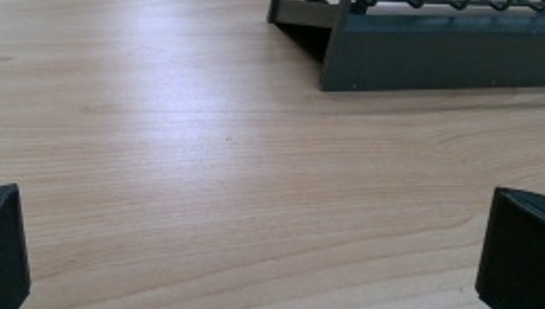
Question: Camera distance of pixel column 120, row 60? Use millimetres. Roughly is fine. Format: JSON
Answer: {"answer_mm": 250}

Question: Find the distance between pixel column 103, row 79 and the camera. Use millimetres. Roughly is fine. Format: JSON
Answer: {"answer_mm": 232}

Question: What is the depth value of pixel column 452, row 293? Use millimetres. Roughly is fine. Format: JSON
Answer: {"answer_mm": 169}

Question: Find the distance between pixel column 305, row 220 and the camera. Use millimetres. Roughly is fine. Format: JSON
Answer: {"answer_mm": 181}

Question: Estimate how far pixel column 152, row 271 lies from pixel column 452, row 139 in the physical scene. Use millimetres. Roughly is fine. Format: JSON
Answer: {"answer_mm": 168}

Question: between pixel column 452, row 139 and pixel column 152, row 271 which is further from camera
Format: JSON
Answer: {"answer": "pixel column 452, row 139"}

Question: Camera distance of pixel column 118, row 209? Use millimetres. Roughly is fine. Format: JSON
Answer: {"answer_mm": 166}

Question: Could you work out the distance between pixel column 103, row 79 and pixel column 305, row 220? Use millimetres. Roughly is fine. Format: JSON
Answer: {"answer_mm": 129}

